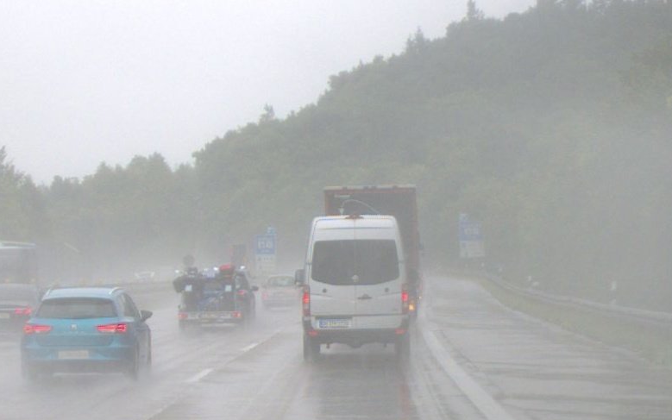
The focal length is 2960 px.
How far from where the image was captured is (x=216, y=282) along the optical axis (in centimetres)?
7975

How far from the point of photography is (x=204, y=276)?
79.8 m

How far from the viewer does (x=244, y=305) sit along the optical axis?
79.6m

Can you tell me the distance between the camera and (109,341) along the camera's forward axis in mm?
42364

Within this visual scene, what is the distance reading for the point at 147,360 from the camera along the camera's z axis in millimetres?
42655

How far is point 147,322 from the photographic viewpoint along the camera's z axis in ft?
140

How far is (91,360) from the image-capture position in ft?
139
